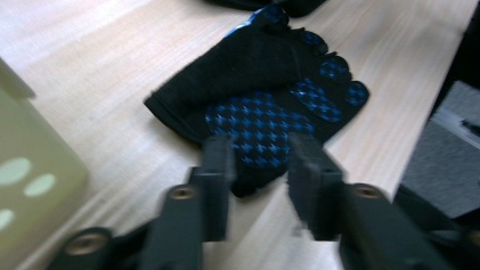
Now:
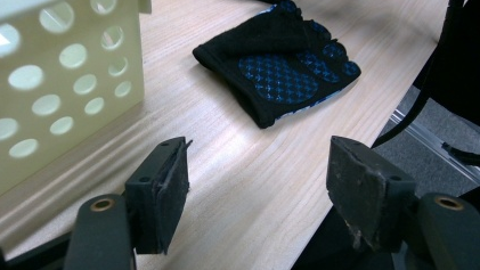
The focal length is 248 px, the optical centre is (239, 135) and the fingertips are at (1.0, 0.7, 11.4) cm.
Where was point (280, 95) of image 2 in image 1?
[261, 156]
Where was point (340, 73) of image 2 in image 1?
[343, 103]
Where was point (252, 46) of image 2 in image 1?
[222, 89]
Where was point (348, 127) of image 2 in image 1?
[362, 170]
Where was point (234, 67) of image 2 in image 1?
[199, 124]
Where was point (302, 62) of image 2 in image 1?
[293, 93]
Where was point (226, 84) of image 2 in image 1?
[194, 144]
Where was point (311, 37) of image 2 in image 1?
[303, 56]
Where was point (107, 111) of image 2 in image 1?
[25, 215]
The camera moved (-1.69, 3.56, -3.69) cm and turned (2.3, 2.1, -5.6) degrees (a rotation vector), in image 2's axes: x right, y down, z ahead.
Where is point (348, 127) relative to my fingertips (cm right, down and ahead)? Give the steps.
Match in image 1: (362, 170)
Lens distortion: small
With the camera's turn undone = (362, 170) rotated by (-2.3, -2.1, 5.6) degrees = (347, 191)
Disparity in y = 191 − 127 = 64 px
Pixels from centre = 191 − 135 = 56 px
Depth = (focal length × move down − pixels from centre × move ahead) / disparity = (248 × 3.56 − 56 × (-3.69)) / 64 = (882.88 − (-206.64)) / 64 = 1089.52 / 64 = 17.0 cm
Right of the camera = (x − centre x) × depth / focal length = (348 − 239) × 17.0 / 248 = 7.5 cm
Down from the camera = (y − centre y) × depth / focal length = (127 − 135) × 17.0 / 248 = -0.5 cm
Offset = (right, down, depth) − fingertips = (7.5, -0.5, 17.0) − (1.0, 0.7, 11.4) = (6.5, -1.2, 5.6) cm
Is that point where the fingertips would close? no
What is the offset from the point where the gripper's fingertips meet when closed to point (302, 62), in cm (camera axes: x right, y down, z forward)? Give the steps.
Match in image 1: (293, 93)
Lens distortion: small
With the camera's turn undone = (293, 93) rotated by (-2.3, -2.1, 5.6) degrees = (287, 108)
Disparity in y = 108 − 62 = 46 px
Pixels from centre = 108 − 135 = -27 px
Depth = (focal length × move down − pixels from centre × move ahead) / disparity = (248 × 3.56 − (-27) × (-3.69)) / 46 = (882.88 − 99.63) / 46 = 783.25 / 46 = 17.0 cm
Right of the camera = (x − centre x) × depth / focal length = (302 − 239) × 17.0 / 248 = 4.3 cm
Down from the camera = (y − centre y) × depth / focal length = (62 − 135) × 17.0 / 248 = -5.0 cm
Offset = (right, down, depth) − fingertips = (4.3, -5.0, 17.0) − (1.0, 0.7, 11.4) = (3.3, -5.7, 5.6) cm
Is that point where the fingertips would close? no
